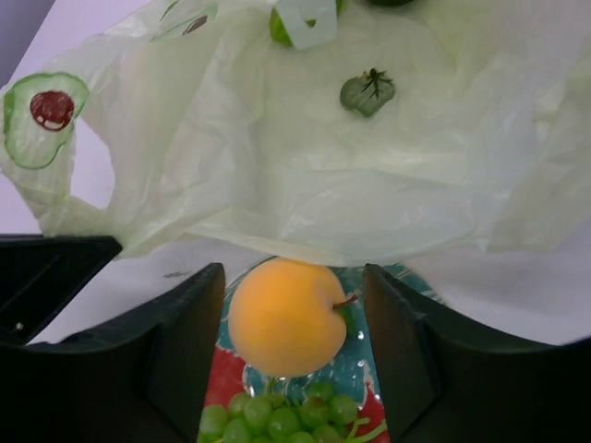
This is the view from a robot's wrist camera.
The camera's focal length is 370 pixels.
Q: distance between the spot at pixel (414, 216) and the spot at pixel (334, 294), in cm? About 7.2 centimetres
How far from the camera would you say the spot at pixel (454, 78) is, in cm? About 33.5 centimetres
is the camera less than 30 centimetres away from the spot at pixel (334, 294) Yep
